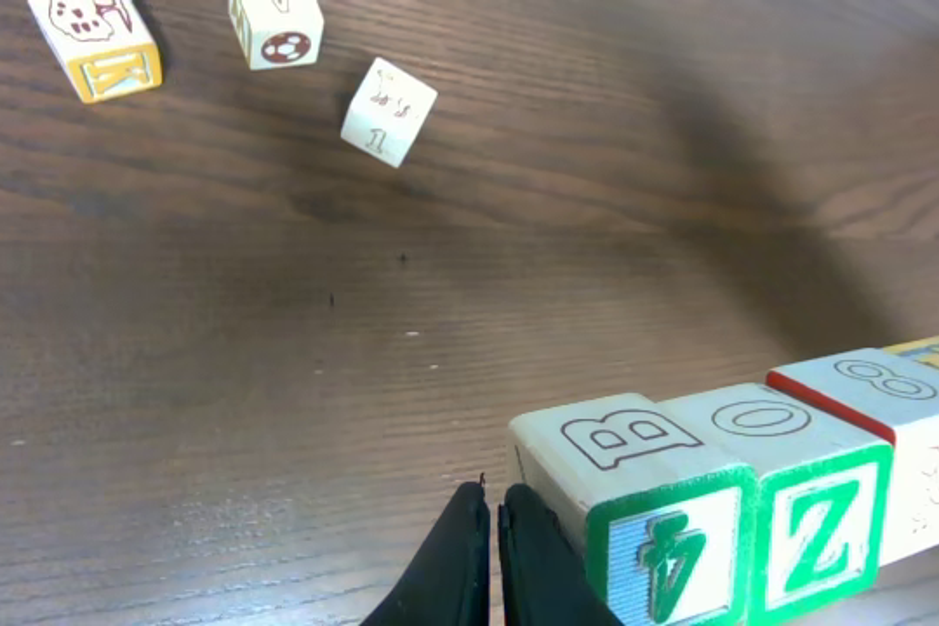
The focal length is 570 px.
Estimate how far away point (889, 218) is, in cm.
43.3
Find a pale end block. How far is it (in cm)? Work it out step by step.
Position in the image: (645, 492)
Edges: (553, 510), (752, 510)
Size in pixels = 752 − 553 = 199 px
Real size ≈ 3.0 cm
Distance = focal length × real size / size in pixels = 570 × 3.0 / 199 = 8.6 cm
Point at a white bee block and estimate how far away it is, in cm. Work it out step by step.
Position in the image: (395, 98)
Edges: (367, 150), (407, 75)
Size in pixels = √((407 − 367)² + (150 − 75)²) = 85 px
Real size ≈ 3.7 cm
Distance = focal length × real size / size in pixels = 570 × 3.7 / 85 = 24.8 cm
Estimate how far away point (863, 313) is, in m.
0.396
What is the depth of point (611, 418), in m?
0.099
